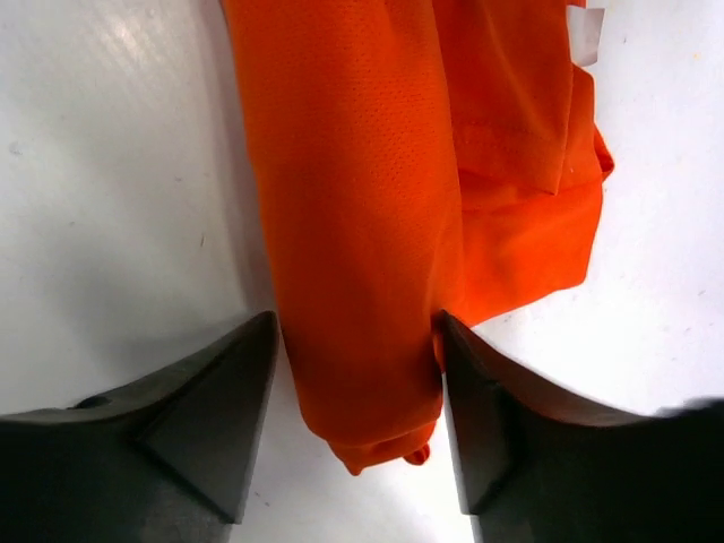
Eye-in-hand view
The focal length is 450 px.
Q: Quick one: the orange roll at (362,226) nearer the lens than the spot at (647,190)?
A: Yes
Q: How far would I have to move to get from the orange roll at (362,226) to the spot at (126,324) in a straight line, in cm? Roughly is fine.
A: 8
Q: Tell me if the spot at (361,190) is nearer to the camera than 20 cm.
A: Yes
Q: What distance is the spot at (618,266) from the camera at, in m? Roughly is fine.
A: 0.30
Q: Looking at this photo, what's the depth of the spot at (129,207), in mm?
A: 126
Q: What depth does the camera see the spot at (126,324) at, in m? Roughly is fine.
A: 0.13
